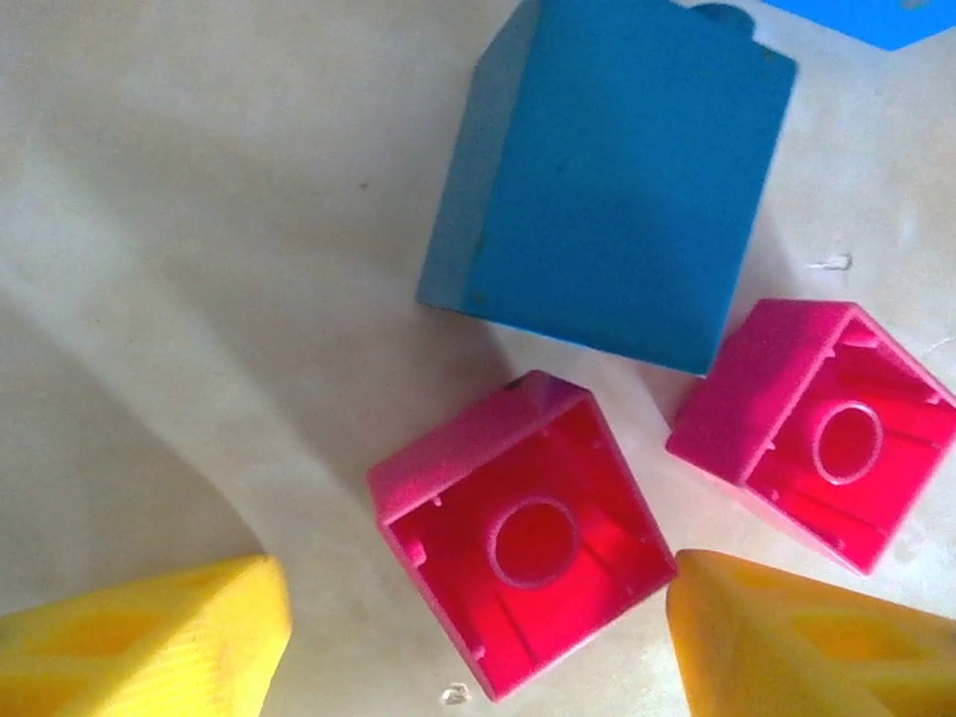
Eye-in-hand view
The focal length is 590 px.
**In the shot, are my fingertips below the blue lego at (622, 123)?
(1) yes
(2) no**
1

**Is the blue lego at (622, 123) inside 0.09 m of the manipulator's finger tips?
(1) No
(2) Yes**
2

